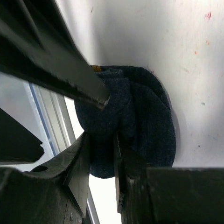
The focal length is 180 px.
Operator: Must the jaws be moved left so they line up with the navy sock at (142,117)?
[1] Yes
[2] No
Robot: 2
